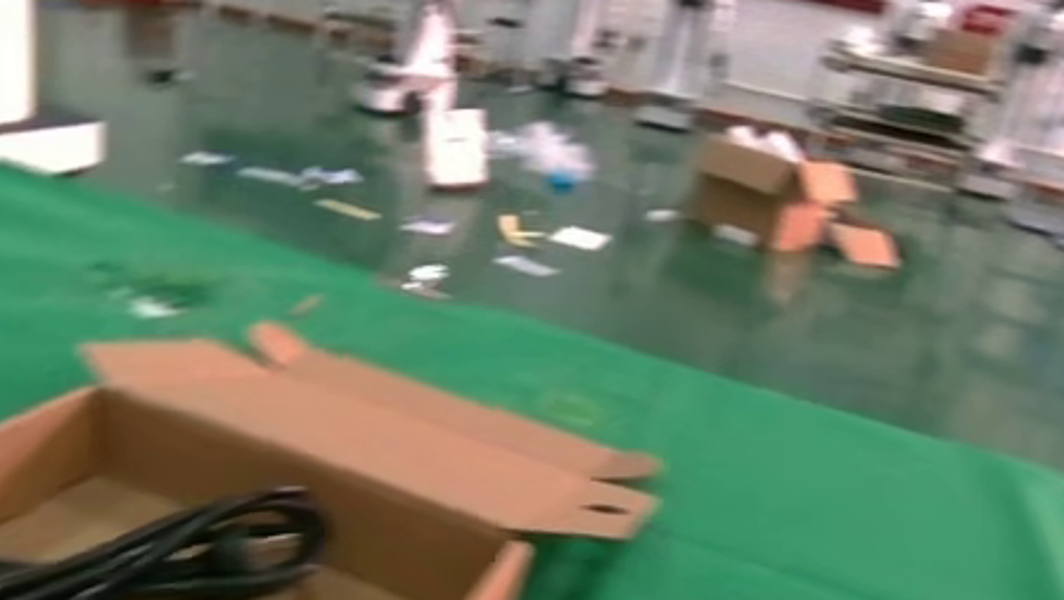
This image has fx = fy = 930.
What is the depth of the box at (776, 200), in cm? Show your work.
Physical span ≈ 63.0 cm
Edges: (697, 182), (831, 213)
Apparent span = √((831 - 697)² + (213 - 182)²) = 138 px
Distance from the camera = focal length · physical span / apparent span = 930 · 63.0 / 138 = 424.6 cm
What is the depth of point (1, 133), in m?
2.829
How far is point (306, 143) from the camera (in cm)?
471.2
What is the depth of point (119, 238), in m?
0.844
